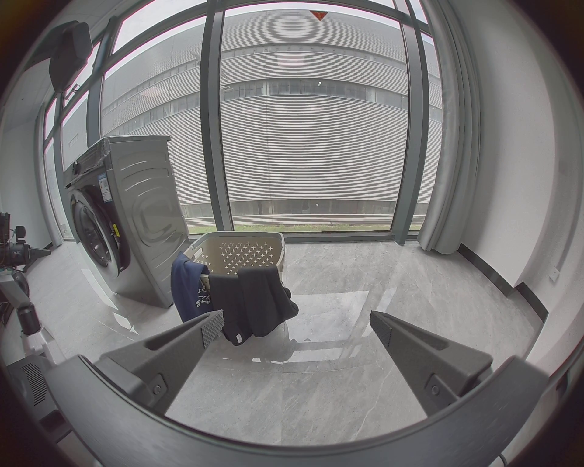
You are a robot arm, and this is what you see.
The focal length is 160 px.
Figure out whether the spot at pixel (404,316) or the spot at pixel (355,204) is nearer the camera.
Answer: the spot at pixel (404,316)
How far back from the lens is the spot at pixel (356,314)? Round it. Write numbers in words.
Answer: sixty-seven centimetres
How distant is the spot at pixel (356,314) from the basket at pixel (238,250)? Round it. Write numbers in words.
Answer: sixty-four centimetres
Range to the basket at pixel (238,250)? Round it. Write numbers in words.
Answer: seventy-one centimetres
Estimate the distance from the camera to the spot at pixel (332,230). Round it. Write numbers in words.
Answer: one hundred thirty-four centimetres
